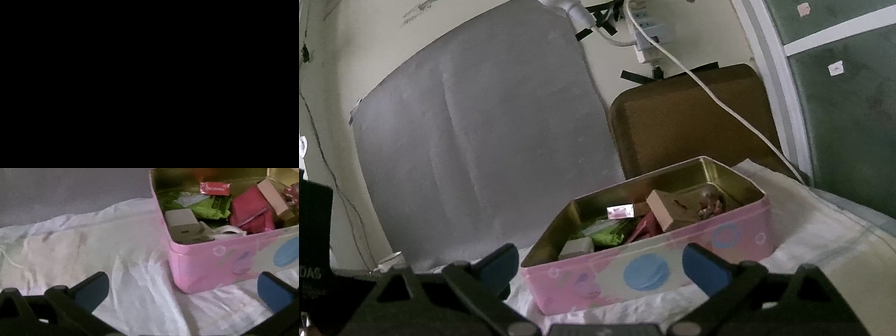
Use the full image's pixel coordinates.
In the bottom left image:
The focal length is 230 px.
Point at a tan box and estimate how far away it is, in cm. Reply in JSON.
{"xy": [274, 198], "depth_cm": 34.0}
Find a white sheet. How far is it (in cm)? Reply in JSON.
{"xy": [95, 244], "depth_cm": 35.4}
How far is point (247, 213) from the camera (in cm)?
34.8
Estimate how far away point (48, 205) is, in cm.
46.6
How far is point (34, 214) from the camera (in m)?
0.46
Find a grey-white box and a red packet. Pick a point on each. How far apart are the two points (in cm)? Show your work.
Grey-white box: pixel (183, 222), depth ~ 34.6 cm
Red packet: pixel (214, 187), depth ~ 41.6 cm
Gap across the image ~ 8.7 cm
Depth gap = 41.6 - 34.6 = 7.0 cm
Distance = sqrt(gap across the image**2 + depth gap**2) = sqrt(8.7**2 + 7.0**2) = 11.2 cm
